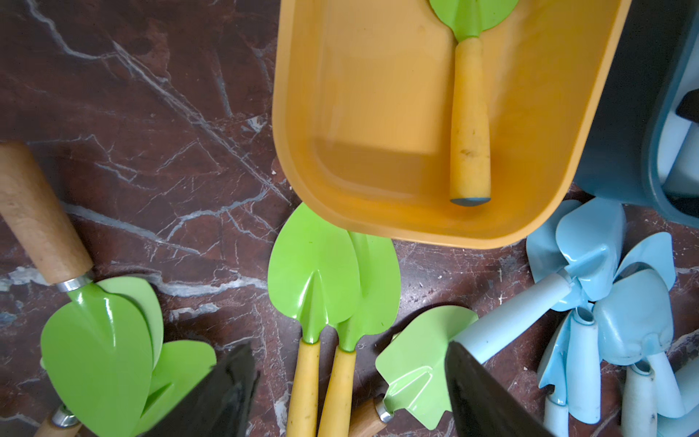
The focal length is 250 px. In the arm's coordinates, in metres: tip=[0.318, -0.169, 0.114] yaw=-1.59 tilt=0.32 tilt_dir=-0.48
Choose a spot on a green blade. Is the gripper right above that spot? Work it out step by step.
Green blade: at (314, 269)
Spot straight below the gripper: (330, 264)
Error right in the image ≈ -0.012 m
Error up in the image ≈ -0.004 m
Image right, in the arm's axes = (cos(yaw), sin(yaw)) = (cos(-1.59), sin(-1.59)) = (-0.019, -1.000)
Image up, in the arm's axes = (-sin(yaw), cos(yaw)) = (1.000, -0.019)
Move = error right · image right + error up · image up = -0.012 · (-0.019, -1.000) + (-0.004) · (1.000, -0.019) = (-0.004, 0.012) m
Goal = tip + move = (0.318, -0.169) + (-0.004, 0.012) = (0.314, -0.157) m
Length of the move = √((-0.004)² + 0.012²) = 0.013 m
Lined up (within 0.02 m)? 0.013 < 0.02, so yes
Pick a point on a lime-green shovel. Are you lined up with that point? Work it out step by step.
Lime-green shovel: at (469, 17)
Spot straight below the gripper: (330, 264)
Error right in the image ≈ 0.096 m
Error up in the image ≈ 0.159 m
Image right, in the arm's axes = (cos(yaw), sin(yaw)) = (cos(-1.59), sin(-1.59)) = (-0.019, -1.000)
Image up, in the arm's axes = (-sin(yaw), cos(yaw)) = (1.000, -0.019)
Move = error right · image right + error up · image up = 0.096 · (-0.019, -1.000) + 0.159 · (1.000, -0.019) = (0.157, -0.099) m
Goal = tip + move = (0.318, -0.169) + (0.157, -0.099) = (0.475, -0.268) m
Length of the move = √(0.157² + (-0.099)²) = 0.186 m
Lined up (within 0.02 m)? 0.186 ≥ 0.02, so no
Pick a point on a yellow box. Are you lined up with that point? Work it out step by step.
Yellow box: at (365, 73)
Spot straight below the gripper: (330, 264)
Error right in the image ≈ 0.028 m
Error up in the image ≈ 0.128 m
Image right, in the arm's axes = (cos(yaw), sin(yaw)) = (cos(-1.59), sin(-1.59)) = (-0.019, -1.000)
Image up, in the arm's axes = (-sin(yaw), cos(yaw)) = (1.000, -0.019)
Move = error right · image right + error up · image up = 0.028 · (-0.019, -1.000) + 0.128 · (1.000, -0.019) = (0.127, -0.030) m
Goal = tip + move = (0.318, -0.169) + (0.127, -0.030) = (0.445, -0.199) m
Length of the move = √(0.127² + (-0.030)²) = 0.130 m
Lined up (within 0.02 m)? 0.130 ≥ 0.02, so no
